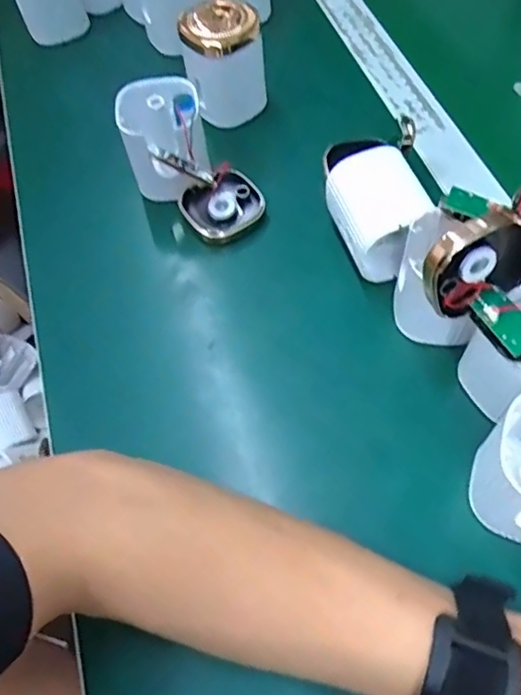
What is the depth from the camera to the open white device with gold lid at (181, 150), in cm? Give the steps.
Edges: (130, 83), (231, 240)
True span parallel to the image plane ~ 13.0 cm
Span in the image = sqrt((231 - 130)**2 + (240 - 83)**2) = 187 px
Focal length ~ 590 px
Depth = focal length * true span / span in the image = 590 * 13.0 / 187 = 41.0 cm
